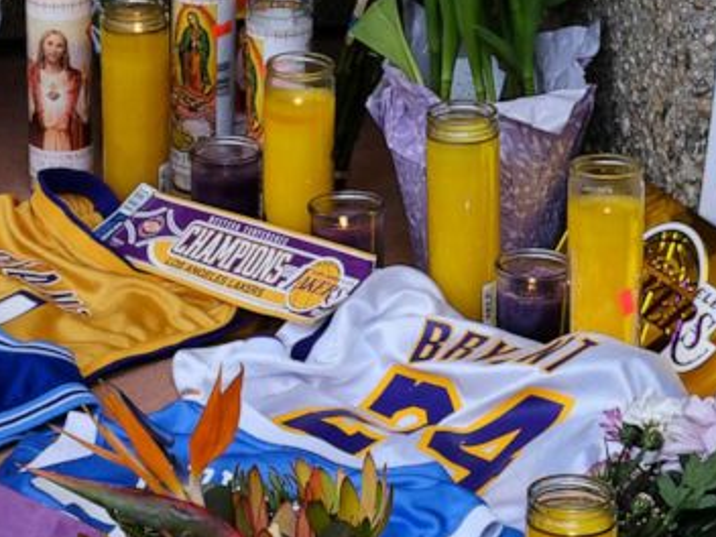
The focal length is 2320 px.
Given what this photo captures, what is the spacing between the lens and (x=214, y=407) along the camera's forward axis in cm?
163

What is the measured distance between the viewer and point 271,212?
118 inches

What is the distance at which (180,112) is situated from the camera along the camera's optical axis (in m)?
3.16

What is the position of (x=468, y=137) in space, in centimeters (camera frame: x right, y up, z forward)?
(13, 15, 273)

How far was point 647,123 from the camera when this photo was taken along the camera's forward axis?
9.95 feet

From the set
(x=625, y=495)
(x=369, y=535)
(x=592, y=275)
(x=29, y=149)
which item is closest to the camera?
(x=369, y=535)

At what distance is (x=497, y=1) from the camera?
296 centimetres

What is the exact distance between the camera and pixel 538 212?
9.74ft

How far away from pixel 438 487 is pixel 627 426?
0.67 feet

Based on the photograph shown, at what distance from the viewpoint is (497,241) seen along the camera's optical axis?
2823 mm

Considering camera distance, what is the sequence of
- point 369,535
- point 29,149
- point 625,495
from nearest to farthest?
point 369,535 < point 625,495 < point 29,149

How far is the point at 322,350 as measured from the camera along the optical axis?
2.71m

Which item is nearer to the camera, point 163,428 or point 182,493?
point 182,493

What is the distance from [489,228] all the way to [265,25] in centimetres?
46

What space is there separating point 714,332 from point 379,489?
1.07 metres

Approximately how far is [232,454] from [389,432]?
6.9 inches

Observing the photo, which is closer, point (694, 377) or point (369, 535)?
point (369, 535)

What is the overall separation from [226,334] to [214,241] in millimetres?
159

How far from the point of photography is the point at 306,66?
293 centimetres

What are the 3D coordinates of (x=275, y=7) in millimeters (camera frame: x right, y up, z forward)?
(-107, 342, 3034)

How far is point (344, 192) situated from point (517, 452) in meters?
0.61

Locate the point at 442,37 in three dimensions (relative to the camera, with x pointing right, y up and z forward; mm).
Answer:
(106, 291, 2942)

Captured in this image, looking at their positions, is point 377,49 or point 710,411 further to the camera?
point 377,49
